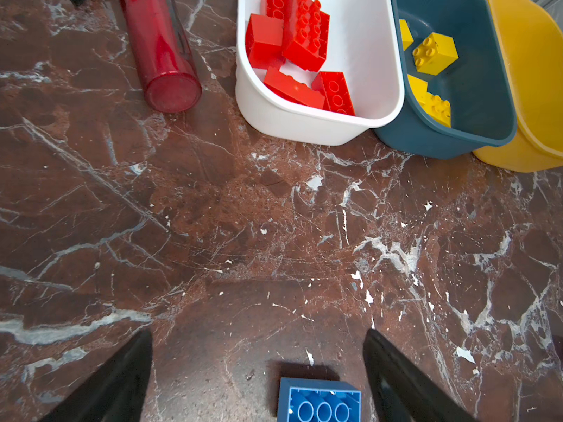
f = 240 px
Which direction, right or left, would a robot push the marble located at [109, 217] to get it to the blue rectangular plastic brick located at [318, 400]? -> right
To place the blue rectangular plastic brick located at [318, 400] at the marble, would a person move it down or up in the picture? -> up
